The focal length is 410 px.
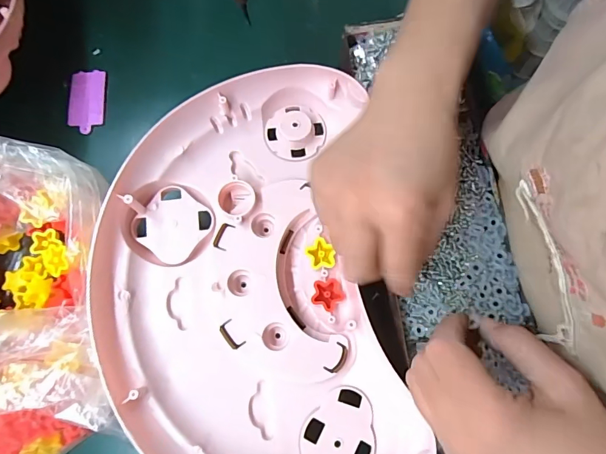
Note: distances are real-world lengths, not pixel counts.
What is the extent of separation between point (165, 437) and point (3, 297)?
0.20 m

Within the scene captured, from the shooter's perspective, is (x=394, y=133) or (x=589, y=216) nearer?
(x=589, y=216)

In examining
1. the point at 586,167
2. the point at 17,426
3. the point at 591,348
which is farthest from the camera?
the point at 17,426

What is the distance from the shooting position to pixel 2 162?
0.33 metres

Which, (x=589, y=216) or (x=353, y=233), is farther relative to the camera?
(x=353, y=233)

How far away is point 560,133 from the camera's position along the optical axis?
8.38 inches

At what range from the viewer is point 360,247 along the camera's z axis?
0.24 meters

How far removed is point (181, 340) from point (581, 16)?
1.114 feet

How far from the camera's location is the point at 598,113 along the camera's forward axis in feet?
0.62

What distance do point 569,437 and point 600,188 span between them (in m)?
0.12

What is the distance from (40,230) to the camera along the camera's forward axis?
0.37 meters

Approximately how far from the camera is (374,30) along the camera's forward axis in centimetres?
38.2

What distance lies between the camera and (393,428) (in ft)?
0.98

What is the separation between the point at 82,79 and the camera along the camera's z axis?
16.42 inches

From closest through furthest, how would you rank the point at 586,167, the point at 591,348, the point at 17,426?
the point at 586,167, the point at 591,348, the point at 17,426

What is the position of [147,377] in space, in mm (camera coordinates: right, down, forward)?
(-115, 111, 302)

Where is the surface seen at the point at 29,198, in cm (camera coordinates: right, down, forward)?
(-23.6, -2.5, 35.5)

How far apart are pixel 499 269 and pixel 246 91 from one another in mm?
254

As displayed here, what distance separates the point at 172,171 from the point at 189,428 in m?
0.20

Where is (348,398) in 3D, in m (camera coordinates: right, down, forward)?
(0.034, 0.128, 0.307)

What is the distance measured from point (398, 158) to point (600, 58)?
0.343 feet

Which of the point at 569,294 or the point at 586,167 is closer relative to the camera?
the point at 586,167

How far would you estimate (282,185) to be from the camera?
1.140 ft
